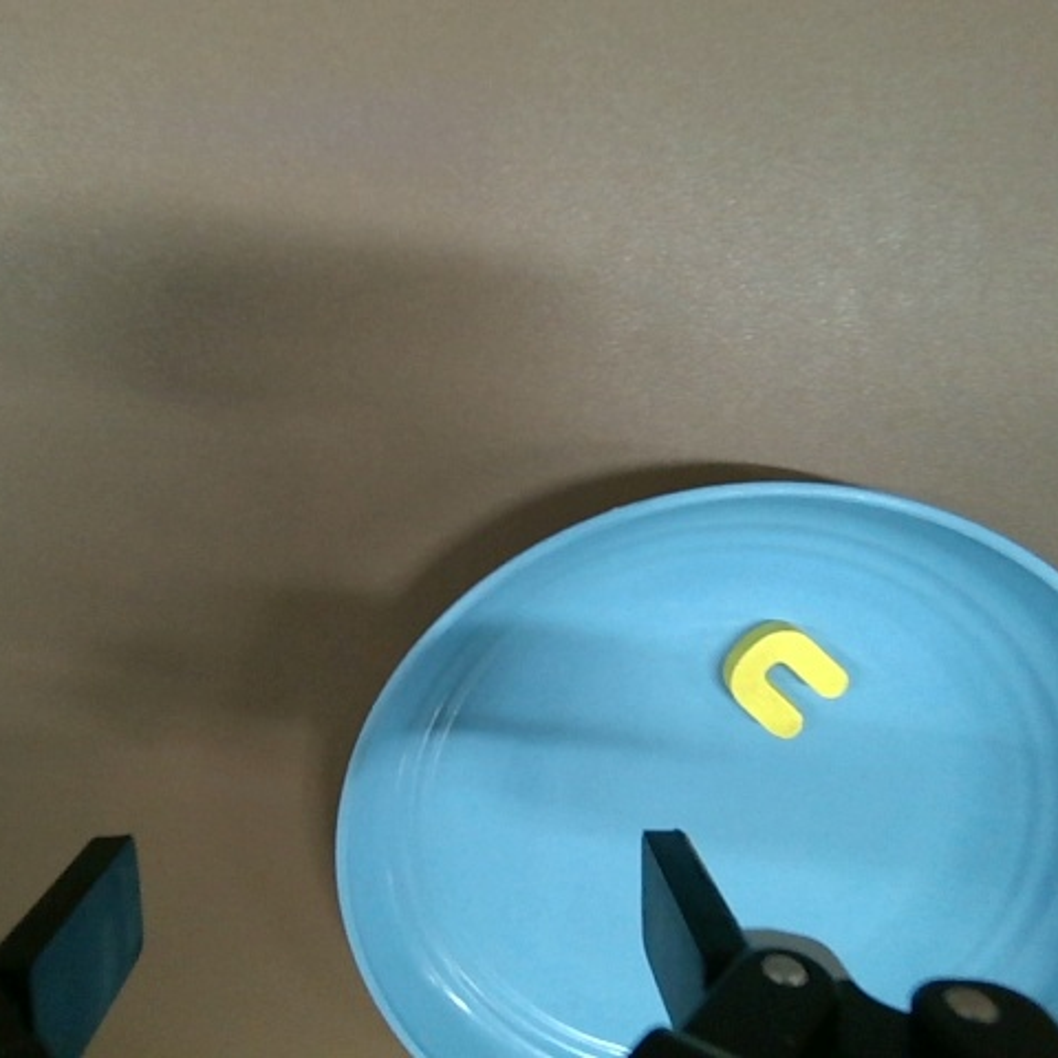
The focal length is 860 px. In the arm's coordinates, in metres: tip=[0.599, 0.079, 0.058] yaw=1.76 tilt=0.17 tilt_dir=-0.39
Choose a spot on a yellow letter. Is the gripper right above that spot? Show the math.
Yellow letter: at (752, 679)
Where the gripper would land: (419, 726)
Gap right in the image ≈ 0.080 m
Gap up in the image ≈ 0.013 m
Image right, in the arm's axes = (cos(yaw), sin(yaw)) = (cos(1.76), sin(1.76)) = (-0.188, 0.982)
Image up, in the arm's axes = (-sin(yaw), cos(yaw)) = (-0.982, -0.188)
Move = gap right * image right + gap up * image up = 0.080 * (-0.188, 0.982) + 0.013 * (-0.982, -0.188) = (-0.028, 0.076) m
New position = tip + move = (0.599, 0.079) + (-0.028, 0.076) = (0.571, 0.155) m
Length of the move = sqrt((-0.028)^2 + 0.076^2) = 0.081 m
Lined up (within 0.02 m)? 0.081 >= 0.02, so no
